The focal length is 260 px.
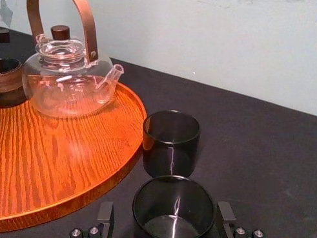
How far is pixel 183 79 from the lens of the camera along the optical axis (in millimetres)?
524

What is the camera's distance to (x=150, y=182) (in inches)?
8.85

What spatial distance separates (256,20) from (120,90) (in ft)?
0.83

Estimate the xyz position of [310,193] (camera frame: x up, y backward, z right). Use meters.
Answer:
(-0.083, -0.281, 0.171)

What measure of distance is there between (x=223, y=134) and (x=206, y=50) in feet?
0.62

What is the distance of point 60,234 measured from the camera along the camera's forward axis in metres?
0.23

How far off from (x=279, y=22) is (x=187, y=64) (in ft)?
0.60

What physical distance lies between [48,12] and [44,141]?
48.0 centimetres

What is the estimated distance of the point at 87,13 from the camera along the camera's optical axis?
0.33 m

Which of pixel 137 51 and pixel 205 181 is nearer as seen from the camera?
pixel 205 181

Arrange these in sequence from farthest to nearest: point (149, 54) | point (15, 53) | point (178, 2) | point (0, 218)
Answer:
point (15, 53) > point (149, 54) > point (178, 2) > point (0, 218)

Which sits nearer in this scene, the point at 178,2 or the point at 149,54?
the point at 178,2

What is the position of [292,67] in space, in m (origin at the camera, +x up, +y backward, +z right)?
(0.084, -0.418, 0.219)

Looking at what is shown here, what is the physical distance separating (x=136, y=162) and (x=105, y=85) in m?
0.12

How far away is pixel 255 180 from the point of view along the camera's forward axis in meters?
0.30

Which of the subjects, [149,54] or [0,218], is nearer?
[0,218]

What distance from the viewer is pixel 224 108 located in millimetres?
433

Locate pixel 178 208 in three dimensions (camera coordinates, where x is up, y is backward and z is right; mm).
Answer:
(-88, -245, 20)

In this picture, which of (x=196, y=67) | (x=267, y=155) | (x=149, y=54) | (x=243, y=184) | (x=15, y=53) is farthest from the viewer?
(x=15, y=53)

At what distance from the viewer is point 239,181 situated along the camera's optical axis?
293 millimetres

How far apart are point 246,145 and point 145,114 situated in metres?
0.15

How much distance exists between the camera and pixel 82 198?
252 millimetres

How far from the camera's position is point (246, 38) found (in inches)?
17.24
